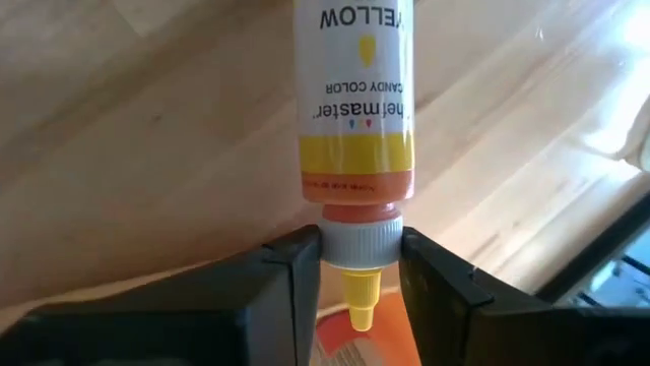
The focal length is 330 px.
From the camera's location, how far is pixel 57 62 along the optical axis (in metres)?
0.089

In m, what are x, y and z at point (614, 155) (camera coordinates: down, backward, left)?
(-0.025, -0.272, -0.237)

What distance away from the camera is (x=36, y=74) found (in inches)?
3.47

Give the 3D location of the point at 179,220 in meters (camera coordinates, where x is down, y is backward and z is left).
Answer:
(0.014, -0.127, 0.059)

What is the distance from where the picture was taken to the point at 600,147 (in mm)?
256

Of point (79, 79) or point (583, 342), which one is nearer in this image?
point (583, 342)

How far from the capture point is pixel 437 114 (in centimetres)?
16.1

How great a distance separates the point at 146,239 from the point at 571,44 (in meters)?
0.233

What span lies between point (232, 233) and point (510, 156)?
17.2 cm

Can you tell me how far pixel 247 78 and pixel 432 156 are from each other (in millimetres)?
104

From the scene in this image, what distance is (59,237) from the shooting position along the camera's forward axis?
11.0 centimetres

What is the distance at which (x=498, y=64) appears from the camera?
16.4 cm

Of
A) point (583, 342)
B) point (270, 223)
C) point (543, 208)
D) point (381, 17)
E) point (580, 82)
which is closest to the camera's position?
point (583, 342)

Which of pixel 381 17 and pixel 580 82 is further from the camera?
pixel 580 82

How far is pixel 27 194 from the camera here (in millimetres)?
100

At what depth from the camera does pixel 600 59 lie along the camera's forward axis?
0.200m

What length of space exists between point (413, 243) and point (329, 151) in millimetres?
34

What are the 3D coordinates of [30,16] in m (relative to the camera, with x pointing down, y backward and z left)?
(-0.042, -0.083, 0.076)

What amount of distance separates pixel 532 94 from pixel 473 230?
3.72 inches

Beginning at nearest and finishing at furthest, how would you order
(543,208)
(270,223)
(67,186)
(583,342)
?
(583,342), (67,186), (270,223), (543,208)

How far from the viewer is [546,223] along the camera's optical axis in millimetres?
277

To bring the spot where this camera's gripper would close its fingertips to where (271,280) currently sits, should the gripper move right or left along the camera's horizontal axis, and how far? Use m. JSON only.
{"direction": "left", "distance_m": 0.022}

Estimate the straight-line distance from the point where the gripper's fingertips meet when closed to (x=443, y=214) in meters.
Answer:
0.110

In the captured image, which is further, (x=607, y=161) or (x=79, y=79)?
(x=607, y=161)

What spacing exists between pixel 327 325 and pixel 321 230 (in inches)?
4.49

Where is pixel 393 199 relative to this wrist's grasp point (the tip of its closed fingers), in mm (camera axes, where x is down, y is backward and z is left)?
(-14, 16, -7)

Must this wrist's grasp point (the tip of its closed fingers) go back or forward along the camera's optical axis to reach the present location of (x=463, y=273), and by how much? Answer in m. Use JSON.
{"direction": "back", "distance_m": 0.038}
